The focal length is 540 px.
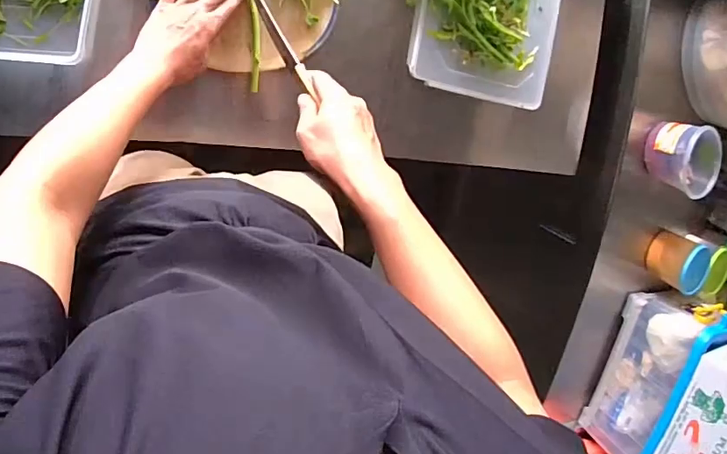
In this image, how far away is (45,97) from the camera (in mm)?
615

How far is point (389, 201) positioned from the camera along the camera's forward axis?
508 mm

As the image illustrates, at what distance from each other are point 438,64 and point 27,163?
0.63m

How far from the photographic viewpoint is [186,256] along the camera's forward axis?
0.41 m

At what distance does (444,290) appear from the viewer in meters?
0.49

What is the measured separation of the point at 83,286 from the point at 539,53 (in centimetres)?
80.9

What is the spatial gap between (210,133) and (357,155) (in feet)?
1.01

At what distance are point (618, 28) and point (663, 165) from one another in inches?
11.62

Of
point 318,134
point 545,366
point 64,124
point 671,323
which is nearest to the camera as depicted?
point 64,124

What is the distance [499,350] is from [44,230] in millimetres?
400

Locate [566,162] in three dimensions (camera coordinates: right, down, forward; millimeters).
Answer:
(424, -129, 1060)

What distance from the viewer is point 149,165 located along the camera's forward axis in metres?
0.64

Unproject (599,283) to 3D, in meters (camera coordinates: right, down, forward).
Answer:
(0.532, 0.128, 1.127)

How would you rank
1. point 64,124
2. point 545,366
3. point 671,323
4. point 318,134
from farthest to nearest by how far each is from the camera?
point 545,366 → point 671,323 → point 318,134 → point 64,124

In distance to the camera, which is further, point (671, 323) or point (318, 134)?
point (671, 323)

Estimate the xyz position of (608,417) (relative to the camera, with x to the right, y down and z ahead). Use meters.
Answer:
(0.622, 0.478, 1.195)

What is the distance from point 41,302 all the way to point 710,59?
3.869ft

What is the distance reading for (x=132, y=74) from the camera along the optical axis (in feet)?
1.61

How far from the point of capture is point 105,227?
488 millimetres

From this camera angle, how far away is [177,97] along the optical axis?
719 millimetres

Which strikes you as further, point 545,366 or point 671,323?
point 545,366

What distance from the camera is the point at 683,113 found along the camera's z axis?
1.02 metres
